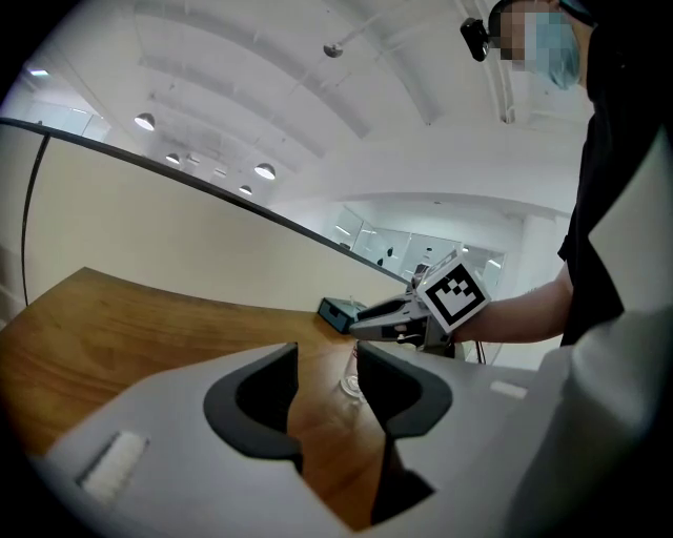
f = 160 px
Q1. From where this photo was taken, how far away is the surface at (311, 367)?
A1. 28.6 centimetres

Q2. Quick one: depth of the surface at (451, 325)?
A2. 15.0 centimetres

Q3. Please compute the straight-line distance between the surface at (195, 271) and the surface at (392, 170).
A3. 272.5 centimetres

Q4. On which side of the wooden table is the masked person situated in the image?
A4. The right side

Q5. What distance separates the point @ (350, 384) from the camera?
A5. 26.0 centimetres

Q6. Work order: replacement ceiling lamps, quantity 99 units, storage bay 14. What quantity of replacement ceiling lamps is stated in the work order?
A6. 99 units

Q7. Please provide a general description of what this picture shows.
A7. A wide-angle view from a gripper shows a wooden table in a bright white room, where a person wearing a face mask and a dark top stands beside a second gripper bearing a black-and-white square marker.

